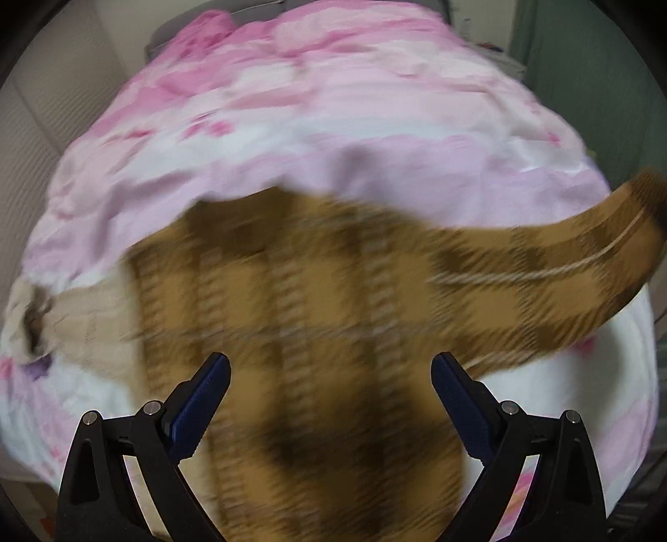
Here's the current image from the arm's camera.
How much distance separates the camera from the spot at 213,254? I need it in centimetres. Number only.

24.1

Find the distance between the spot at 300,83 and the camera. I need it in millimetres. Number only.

311

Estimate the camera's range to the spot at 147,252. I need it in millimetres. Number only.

233

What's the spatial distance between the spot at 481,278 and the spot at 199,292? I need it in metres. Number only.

0.278

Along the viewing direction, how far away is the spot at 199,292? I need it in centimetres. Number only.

23.6

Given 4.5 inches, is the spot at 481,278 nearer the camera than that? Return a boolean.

false

